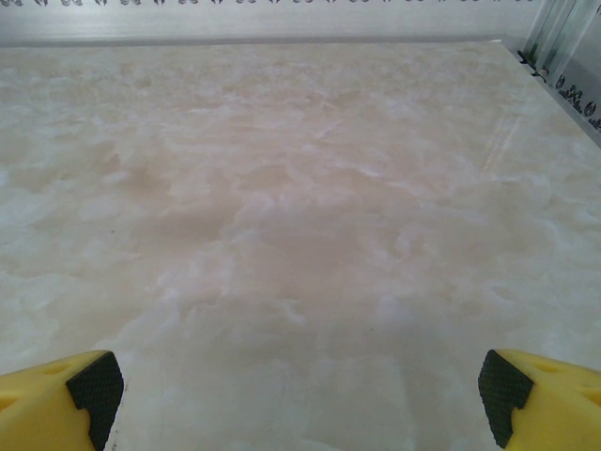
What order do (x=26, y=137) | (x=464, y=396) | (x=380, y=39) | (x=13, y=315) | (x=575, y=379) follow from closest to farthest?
(x=575, y=379) < (x=464, y=396) < (x=13, y=315) < (x=26, y=137) < (x=380, y=39)

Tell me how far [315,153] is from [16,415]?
9.24 inches

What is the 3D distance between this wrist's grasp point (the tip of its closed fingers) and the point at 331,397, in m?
0.078

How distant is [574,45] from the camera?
1.281 ft

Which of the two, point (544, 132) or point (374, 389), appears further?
point (544, 132)

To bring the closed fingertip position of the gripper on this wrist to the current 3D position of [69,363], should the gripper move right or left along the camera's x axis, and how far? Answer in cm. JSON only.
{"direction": "left", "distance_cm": 5.3}

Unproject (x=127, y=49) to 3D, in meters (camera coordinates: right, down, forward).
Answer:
(-0.183, -0.190, 0.386)

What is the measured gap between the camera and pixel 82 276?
0.200 metres

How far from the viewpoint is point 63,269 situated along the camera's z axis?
0.204 meters

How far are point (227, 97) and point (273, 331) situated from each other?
225 mm

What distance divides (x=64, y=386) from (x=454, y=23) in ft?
1.573

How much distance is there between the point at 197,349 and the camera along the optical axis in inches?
6.84

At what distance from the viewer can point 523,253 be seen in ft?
0.695

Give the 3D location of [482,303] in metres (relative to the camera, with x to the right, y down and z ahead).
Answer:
(0.094, 0.039, 0.190)

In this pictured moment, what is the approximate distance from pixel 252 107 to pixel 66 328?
21.5 cm

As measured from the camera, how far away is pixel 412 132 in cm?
29.1

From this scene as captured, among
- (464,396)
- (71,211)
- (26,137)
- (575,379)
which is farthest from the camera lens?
(26,137)

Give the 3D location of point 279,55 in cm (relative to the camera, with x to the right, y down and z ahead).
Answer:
(-2.2, -17.8, 37.7)

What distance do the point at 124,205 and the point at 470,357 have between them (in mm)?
217

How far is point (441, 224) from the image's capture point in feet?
0.743

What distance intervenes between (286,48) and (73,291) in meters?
0.316

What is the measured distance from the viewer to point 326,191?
246 mm

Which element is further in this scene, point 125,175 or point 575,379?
point 125,175

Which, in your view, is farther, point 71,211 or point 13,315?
point 71,211

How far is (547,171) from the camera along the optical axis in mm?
261

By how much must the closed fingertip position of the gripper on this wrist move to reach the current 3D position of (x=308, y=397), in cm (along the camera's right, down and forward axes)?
(0.3, 3.8, 6.7)

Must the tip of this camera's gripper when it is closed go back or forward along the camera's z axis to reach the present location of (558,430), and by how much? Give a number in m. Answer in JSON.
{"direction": "back", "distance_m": 0.025}
